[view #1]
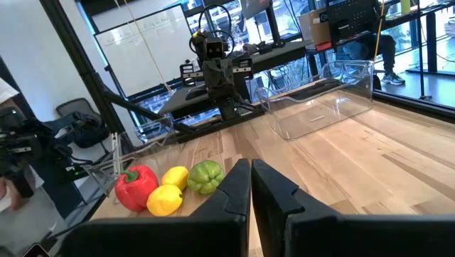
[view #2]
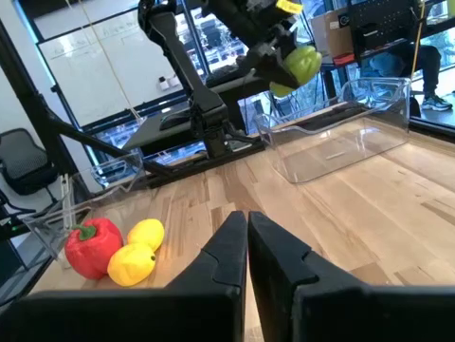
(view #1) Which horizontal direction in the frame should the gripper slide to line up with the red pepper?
left
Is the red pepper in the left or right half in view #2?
left
